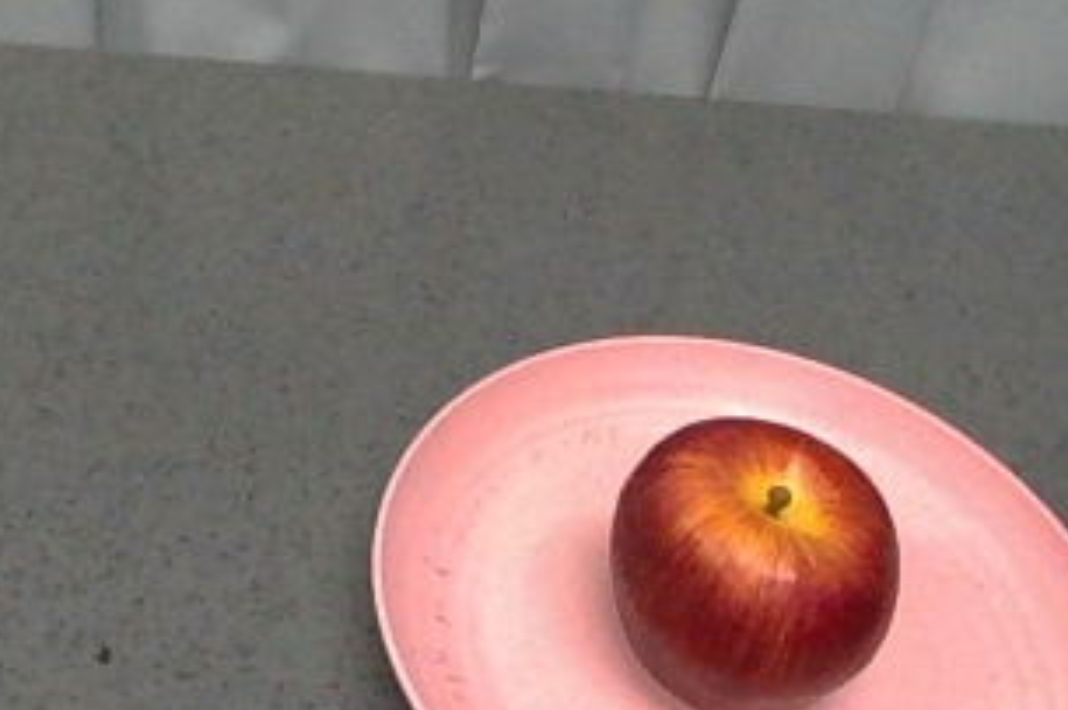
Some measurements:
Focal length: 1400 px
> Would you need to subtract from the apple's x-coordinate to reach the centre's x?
yes
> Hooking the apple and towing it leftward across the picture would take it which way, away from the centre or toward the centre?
toward the centre
